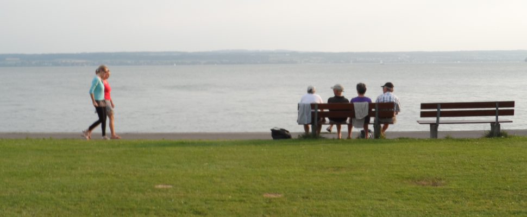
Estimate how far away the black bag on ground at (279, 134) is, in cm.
1318.8
